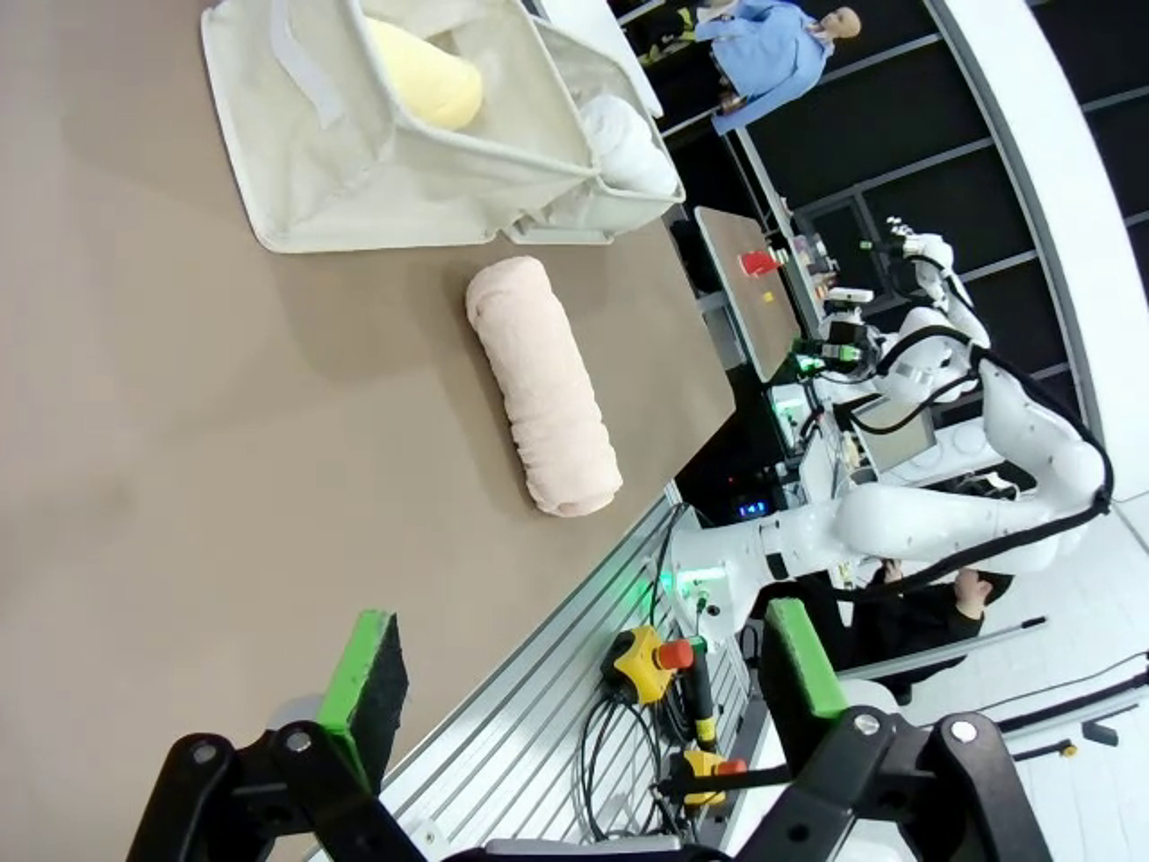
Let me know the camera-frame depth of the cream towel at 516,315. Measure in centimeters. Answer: 50.6 cm.
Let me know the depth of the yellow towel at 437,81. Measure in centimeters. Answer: 47.5 cm.
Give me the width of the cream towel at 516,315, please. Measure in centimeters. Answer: 7.0 cm.
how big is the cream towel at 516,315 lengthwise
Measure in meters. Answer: 0.213 m.
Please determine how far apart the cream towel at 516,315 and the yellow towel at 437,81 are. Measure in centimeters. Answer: 21.1 cm.
